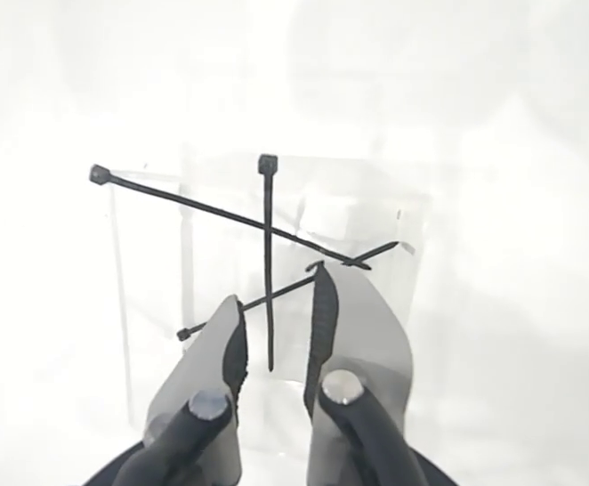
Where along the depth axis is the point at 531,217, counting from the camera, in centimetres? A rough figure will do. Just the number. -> 14
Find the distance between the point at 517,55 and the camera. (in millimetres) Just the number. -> 136
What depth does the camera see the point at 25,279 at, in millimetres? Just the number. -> 181
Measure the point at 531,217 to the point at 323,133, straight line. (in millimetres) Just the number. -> 77
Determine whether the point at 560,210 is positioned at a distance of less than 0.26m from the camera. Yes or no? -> Yes
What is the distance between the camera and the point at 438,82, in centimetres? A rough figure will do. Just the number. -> 14
